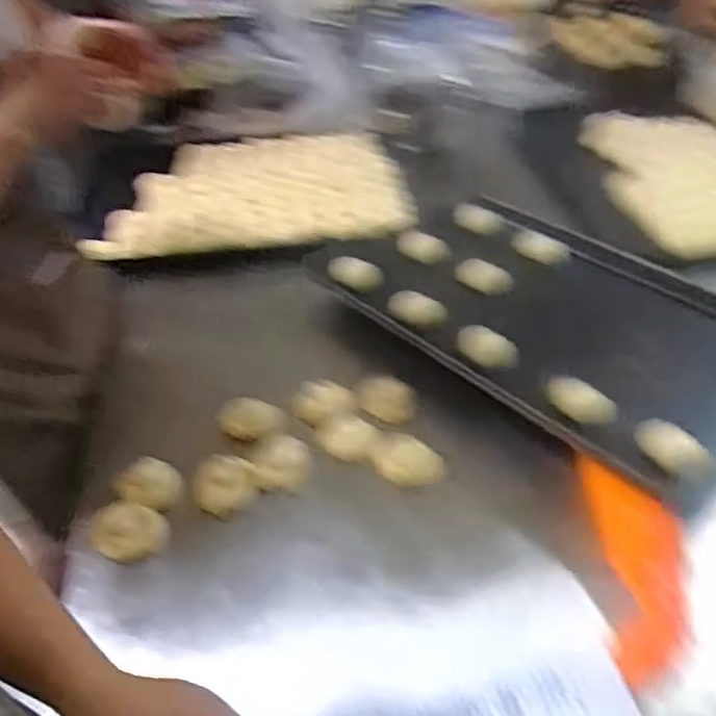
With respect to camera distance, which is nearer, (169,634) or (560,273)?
(169,634)

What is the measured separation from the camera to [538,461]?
0.727 meters

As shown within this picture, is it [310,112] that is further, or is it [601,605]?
[310,112]

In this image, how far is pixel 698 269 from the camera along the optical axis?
99.9 cm

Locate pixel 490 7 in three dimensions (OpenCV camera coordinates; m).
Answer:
(0.380, -1.002, 1.849)

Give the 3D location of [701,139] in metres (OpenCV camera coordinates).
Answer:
(0.632, -0.400, 1.187)

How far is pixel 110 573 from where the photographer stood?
631mm

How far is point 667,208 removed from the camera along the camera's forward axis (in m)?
1.105

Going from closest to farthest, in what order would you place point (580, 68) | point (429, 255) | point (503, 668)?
point (503, 668), point (429, 255), point (580, 68)

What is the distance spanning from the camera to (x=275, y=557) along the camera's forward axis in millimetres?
654

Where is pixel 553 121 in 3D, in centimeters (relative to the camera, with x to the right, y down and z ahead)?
(41.6, -50.5, 137.8)

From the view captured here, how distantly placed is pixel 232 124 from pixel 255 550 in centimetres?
89.1

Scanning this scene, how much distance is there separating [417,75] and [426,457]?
92.6cm

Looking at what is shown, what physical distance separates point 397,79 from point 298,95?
208 mm

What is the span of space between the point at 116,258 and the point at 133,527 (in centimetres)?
50.2

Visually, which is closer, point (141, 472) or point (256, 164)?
point (141, 472)

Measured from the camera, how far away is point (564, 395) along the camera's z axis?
2.361ft

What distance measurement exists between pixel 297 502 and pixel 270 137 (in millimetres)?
775

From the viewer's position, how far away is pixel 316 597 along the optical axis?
0.645 meters

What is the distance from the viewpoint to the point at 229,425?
0.750 m

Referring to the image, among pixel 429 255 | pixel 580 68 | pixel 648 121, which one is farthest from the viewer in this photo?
pixel 580 68

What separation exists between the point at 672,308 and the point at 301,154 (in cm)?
67.9

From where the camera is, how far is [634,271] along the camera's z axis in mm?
957
